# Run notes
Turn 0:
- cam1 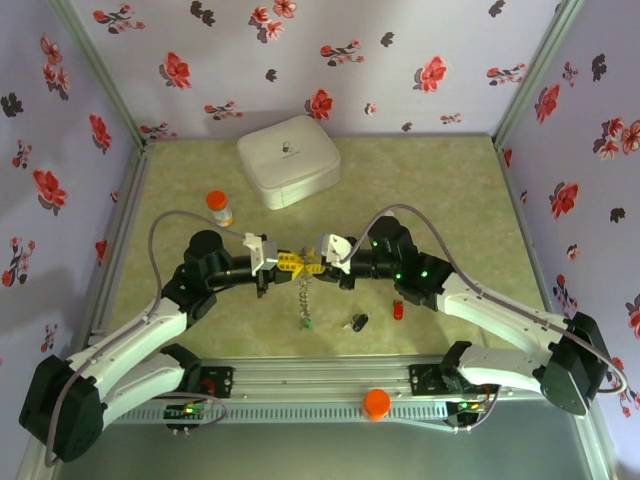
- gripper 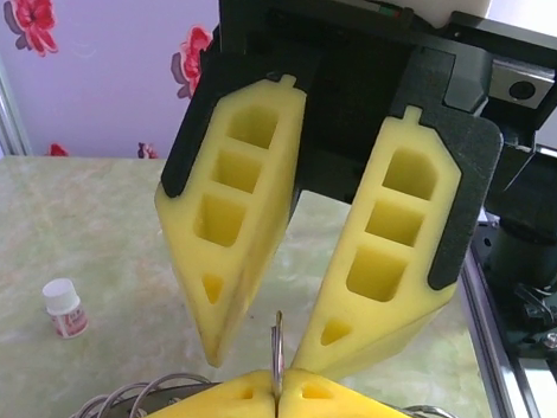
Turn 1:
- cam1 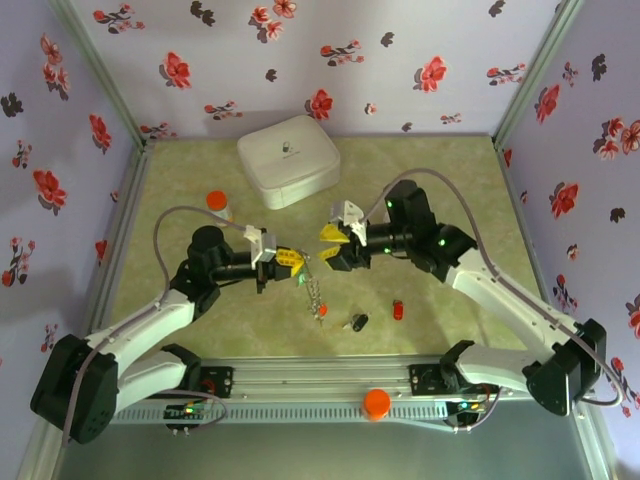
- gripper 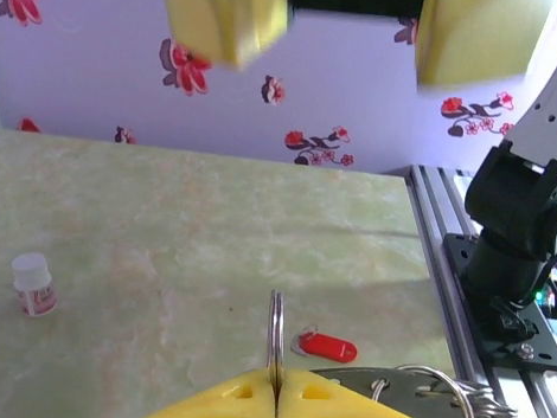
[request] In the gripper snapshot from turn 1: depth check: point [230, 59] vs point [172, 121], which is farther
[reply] point [172, 121]
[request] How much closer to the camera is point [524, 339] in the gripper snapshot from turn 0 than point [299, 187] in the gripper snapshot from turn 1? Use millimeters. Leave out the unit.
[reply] 261
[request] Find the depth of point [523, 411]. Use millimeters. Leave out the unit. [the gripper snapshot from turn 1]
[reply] 357
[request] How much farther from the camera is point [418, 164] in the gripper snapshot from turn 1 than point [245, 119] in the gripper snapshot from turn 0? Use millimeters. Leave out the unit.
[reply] 646
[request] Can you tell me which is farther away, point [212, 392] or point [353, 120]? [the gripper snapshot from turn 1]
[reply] point [353, 120]
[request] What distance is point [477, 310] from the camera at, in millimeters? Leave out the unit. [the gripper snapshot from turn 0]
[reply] 440
